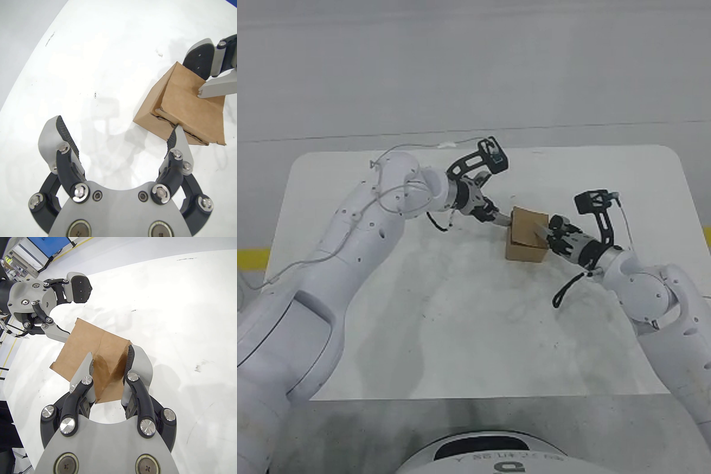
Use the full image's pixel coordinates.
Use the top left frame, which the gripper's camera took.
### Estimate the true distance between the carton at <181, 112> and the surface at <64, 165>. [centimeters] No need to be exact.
About 12 cm apart.

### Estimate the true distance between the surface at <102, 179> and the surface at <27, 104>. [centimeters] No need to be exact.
About 19 cm apart.

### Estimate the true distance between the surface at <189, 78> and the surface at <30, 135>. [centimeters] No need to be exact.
About 26 cm apart.

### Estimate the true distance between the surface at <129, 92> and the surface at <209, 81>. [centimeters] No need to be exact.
About 12 cm apart.

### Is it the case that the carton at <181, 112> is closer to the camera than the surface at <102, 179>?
yep

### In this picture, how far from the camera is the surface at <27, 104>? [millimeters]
The depth is 190 mm.

